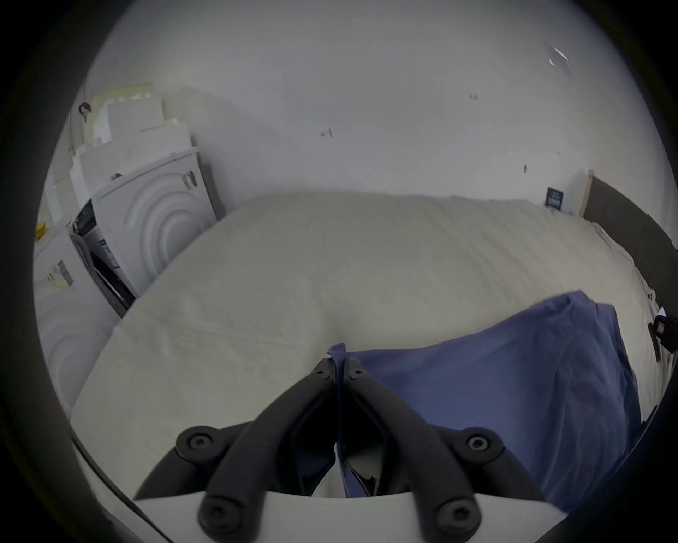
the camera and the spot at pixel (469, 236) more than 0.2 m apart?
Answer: yep
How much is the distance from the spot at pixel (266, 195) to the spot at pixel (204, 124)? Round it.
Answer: My estimate is 0.54 m.
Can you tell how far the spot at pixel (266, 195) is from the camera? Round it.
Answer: About 0.87 m from the camera.
